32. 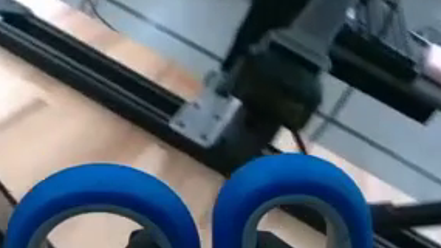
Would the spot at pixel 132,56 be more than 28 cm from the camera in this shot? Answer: yes
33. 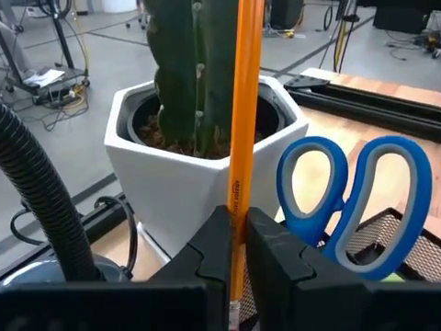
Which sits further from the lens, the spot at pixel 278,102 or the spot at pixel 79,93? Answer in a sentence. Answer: Of the two, the spot at pixel 79,93 and the spot at pixel 278,102, the farther is the spot at pixel 79,93.
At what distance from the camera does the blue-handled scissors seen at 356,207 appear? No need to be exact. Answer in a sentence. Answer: In camera coordinates, the blue-handled scissors seen at 356,207 have a depth of 13 cm.
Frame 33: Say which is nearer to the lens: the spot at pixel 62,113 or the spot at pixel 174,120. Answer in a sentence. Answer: Between the spot at pixel 62,113 and the spot at pixel 174,120, the lens is nearest to the spot at pixel 174,120.
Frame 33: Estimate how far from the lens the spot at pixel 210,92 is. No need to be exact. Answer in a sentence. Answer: The estimated depth of the spot at pixel 210,92 from the camera is 18 cm.
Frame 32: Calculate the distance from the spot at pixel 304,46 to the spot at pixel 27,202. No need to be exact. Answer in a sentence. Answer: Going straight from the spot at pixel 304,46 to the spot at pixel 27,202 covers 45 cm.
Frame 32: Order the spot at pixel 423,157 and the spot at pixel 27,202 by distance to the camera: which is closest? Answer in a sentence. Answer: Comparing the spot at pixel 423,157 with the spot at pixel 27,202, the nearer to the camera is the spot at pixel 27,202.
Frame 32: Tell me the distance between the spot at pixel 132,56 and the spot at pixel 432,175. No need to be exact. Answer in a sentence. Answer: The spot at pixel 432,175 lies at a distance from the spot at pixel 132,56 of about 226 cm.
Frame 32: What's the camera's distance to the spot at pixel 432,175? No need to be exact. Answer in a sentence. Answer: The distance from the camera to the spot at pixel 432,175 comes out to 260 cm.
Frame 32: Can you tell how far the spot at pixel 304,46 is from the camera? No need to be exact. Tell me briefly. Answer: The spot at pixel 304,46 sits 52 cm from the camera.
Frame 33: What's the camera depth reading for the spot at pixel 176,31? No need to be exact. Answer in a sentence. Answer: The distance from the camera to the spot at pixel 176,31 is 16 cm.
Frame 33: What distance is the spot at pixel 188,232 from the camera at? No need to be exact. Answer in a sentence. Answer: The distance from the camera to the spot at pixel 188,232 is 20 cm.
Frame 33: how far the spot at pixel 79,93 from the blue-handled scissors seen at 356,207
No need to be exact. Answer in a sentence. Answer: As the crow flies, the spot at pixel 79,93 to the blue-handled scissors seen at 356,207 is 247 cm.
